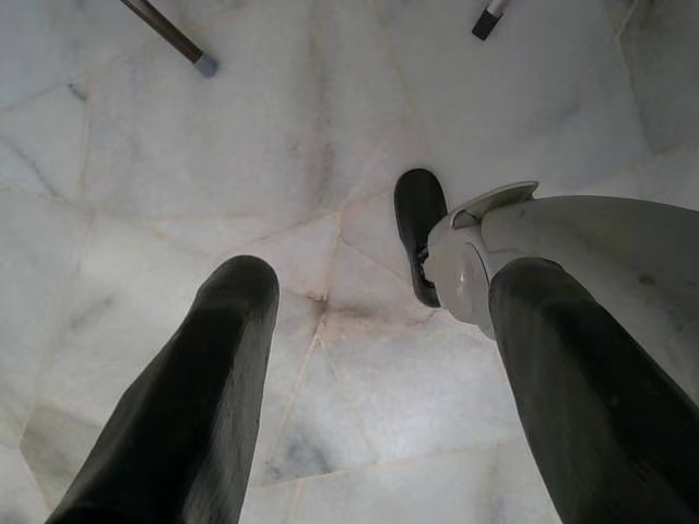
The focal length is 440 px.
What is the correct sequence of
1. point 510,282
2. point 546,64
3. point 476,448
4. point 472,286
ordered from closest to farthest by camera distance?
point 510,282, point 472,286, point 546,64, point 476,448

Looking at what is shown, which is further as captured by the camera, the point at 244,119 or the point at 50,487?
the point at 50,487

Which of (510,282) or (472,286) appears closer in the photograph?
(510,282)

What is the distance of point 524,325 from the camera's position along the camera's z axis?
8.6 cm

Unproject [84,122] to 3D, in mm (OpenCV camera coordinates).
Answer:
(-370, -202, 601)

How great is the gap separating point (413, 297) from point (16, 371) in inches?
23.99

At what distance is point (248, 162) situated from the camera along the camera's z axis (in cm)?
59.8

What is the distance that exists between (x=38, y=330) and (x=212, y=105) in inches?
16.82

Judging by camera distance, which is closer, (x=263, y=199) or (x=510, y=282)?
(x=510, y=282)

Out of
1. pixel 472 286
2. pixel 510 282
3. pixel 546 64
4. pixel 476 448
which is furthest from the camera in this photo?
pixel 476 448

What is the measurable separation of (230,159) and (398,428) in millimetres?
456

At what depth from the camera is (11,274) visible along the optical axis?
643 millimetres

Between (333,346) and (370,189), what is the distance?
0.230 meters

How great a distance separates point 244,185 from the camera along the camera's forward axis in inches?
23.74

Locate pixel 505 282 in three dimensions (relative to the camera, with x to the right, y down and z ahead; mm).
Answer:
(34, 3, 96)

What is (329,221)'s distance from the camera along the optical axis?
60.5cm

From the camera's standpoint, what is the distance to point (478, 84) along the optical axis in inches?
22.37

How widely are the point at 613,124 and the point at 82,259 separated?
76.7 cm

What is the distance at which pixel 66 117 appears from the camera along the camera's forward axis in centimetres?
60.1

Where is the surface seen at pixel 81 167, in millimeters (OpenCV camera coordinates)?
(-381, -142, 612)

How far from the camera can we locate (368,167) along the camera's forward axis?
0.592m

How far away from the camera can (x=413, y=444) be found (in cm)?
64.5
